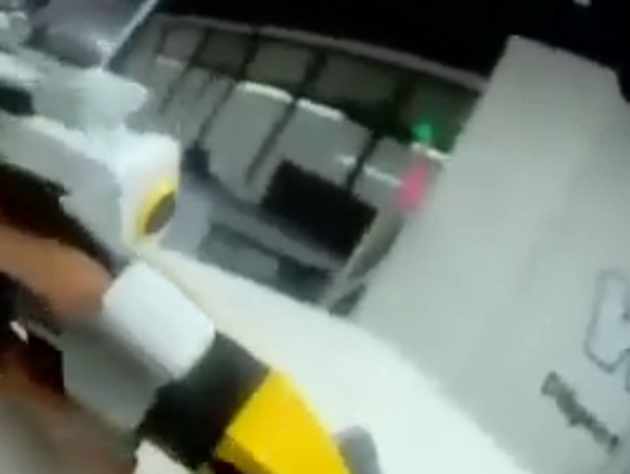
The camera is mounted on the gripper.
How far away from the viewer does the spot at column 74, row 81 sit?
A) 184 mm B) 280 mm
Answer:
A
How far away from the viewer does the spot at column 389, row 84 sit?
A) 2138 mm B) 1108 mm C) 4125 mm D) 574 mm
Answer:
C
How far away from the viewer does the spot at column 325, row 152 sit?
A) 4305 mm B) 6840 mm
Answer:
A
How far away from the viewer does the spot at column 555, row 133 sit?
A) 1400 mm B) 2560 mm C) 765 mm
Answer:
B
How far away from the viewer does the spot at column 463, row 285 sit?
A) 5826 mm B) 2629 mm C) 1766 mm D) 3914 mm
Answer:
B
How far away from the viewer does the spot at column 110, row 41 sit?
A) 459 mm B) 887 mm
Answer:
A
